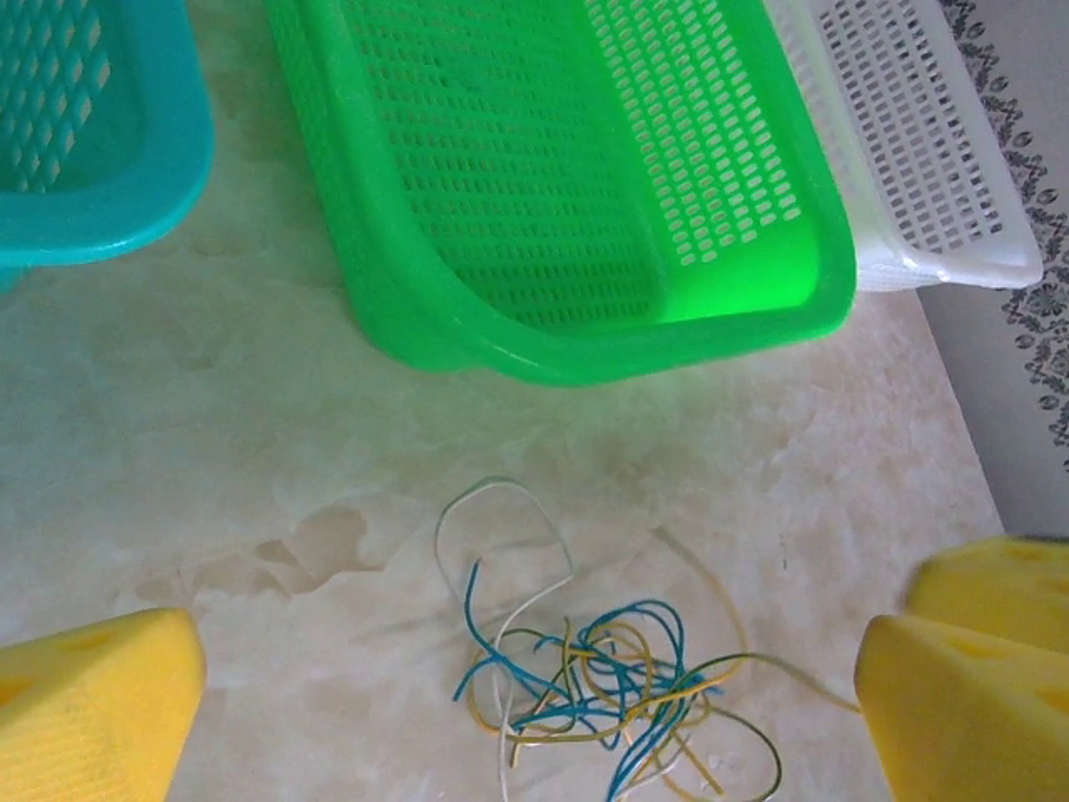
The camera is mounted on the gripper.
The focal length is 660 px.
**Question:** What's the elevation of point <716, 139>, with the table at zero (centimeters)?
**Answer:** 5.8 centimeters.

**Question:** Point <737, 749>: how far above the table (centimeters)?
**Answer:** 0.0 centimeters.

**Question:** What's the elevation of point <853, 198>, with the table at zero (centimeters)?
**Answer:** 9.8 centimeters.

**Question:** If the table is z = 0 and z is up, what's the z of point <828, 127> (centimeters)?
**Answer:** 9.9 centimeters.

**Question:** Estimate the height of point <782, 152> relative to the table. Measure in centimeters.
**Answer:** 8.6 centimeters.

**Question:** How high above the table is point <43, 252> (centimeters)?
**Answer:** 10.4 centimeters.

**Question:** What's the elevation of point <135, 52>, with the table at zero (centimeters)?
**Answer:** 10.4 centimeters.

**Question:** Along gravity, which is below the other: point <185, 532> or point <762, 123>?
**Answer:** Point <185, 532>.

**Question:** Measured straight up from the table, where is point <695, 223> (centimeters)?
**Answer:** 3.1 centimeters.

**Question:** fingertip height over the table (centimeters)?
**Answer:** 15.2 centimeters.

